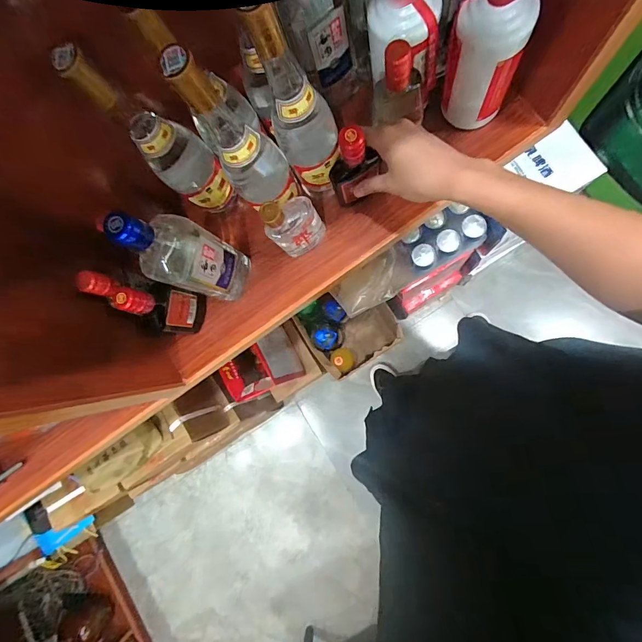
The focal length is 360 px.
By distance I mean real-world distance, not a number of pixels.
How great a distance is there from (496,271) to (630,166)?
489 millimetres

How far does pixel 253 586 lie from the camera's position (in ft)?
5.145

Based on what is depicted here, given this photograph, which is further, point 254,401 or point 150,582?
point 150,582

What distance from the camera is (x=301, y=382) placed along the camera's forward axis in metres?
1.437

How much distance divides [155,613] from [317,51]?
7.038ft

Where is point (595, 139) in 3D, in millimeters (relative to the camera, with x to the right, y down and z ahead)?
(858, -567, 1135)

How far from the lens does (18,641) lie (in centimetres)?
146.0

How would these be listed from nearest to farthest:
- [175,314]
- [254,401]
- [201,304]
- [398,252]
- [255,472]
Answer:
[175,314], [201,304], [398,252], [254,401], [255,472]

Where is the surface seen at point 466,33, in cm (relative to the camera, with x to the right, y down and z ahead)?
(14.9, -29.5, 37.3)

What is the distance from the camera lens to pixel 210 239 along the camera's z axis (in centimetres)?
42.9

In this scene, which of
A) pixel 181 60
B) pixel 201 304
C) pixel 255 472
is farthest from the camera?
pixel 255 472

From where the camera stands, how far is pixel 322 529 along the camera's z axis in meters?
1.597

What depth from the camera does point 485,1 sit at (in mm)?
347

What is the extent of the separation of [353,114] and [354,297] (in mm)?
484

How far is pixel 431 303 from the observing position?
1494 millimetres

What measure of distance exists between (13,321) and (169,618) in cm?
181.5

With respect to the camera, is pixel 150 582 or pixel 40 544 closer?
pixel 40 544

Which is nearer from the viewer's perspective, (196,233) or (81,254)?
(196,233)

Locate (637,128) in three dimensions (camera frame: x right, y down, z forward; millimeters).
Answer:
(878, -533, 1007)

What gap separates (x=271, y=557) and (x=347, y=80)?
5.754 feet

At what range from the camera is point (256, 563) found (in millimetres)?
1580

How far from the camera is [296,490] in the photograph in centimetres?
161.3

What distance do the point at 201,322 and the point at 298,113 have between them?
12.70 inches
